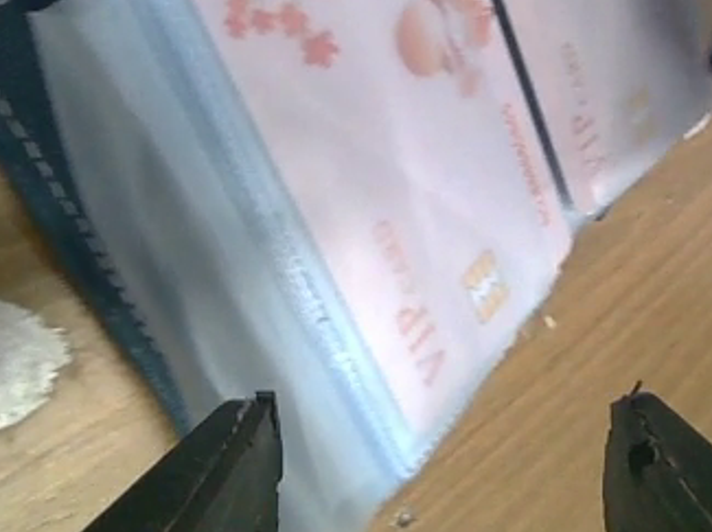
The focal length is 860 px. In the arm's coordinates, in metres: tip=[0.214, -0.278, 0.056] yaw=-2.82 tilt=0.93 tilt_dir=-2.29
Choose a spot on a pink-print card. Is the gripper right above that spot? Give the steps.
Pink-print card: at (347, 14)
Going straight down, the gripper lands at: (249, 388)
Error right in the picture ~ 0.016 m
Error up in the picture ~ 0.052 m
Picture right, in the arm's axes = (cos(yaw), sin(yaw)) = (cos(-2.82), sin(-2.82)) = (-0.949, -0.316)
Picture up, in the arm's axes = (-sin(yaw), cos(yaw)) = (0.316, -0.949)
Move = error right * picture right + error up * picture up = 0.016 * (-0.949, -0.316) + 0.052 * (0.316, -0.949) = (0.001, -0.054) m
New position = tip + move = (0.214, -0.278) + (0.001, -0.054) = (0.215, -0.332) m
Length of the move = sqrt(0.001**2 + (-0.054)**2) = 0.054 m
Lined up (within 0.02 m)? 0.054 >= 0.02, so no
